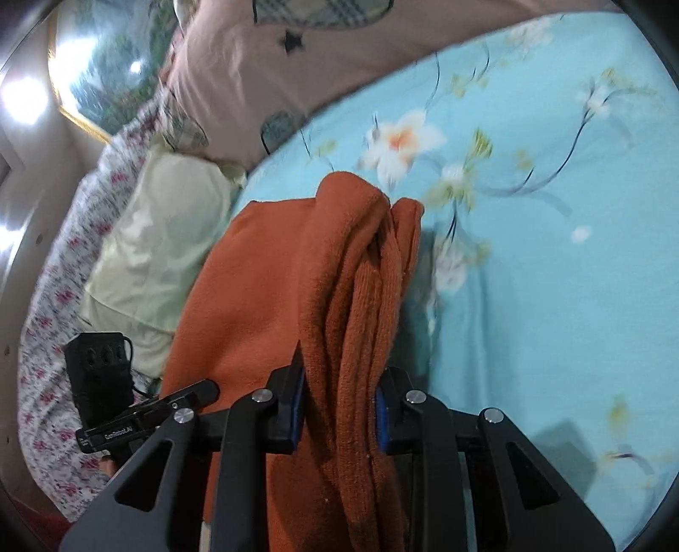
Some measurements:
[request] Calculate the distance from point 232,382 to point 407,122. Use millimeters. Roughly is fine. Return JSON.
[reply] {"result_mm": 290}
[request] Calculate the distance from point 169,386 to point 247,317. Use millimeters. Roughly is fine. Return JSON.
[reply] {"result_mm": 99}
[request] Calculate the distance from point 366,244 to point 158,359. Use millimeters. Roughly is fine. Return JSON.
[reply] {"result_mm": 625}
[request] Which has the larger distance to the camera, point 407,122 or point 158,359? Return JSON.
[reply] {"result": "point 158,359"}
